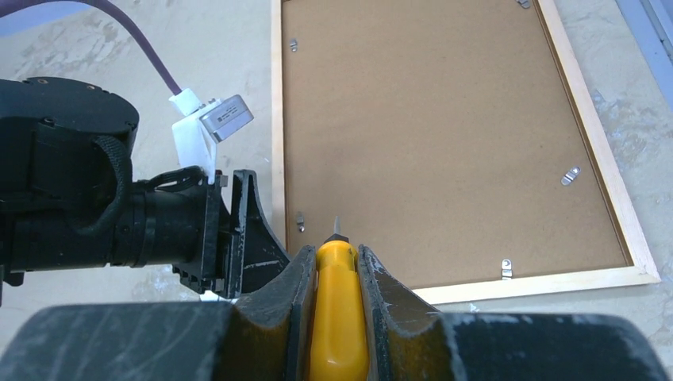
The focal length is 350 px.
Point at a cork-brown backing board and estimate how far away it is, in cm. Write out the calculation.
Pixel: (436, 146)
Edge pixels: (285, 146), (581, 139)
Apparent size = √((581 - 285)² + (146 - 139)²) = 296 px
True size ≈ 31.1 cm
Distance from the camera = focal length · true size / apparent size = 350 · 31.1 / 296 = 36.8 cm
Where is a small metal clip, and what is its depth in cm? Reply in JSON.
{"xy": [568, 178], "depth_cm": 32.6}
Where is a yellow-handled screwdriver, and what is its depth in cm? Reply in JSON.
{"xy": [344, 302], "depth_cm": 8.6}
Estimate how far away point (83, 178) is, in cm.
19.1
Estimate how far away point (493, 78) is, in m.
0.373
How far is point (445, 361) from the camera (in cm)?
3.2
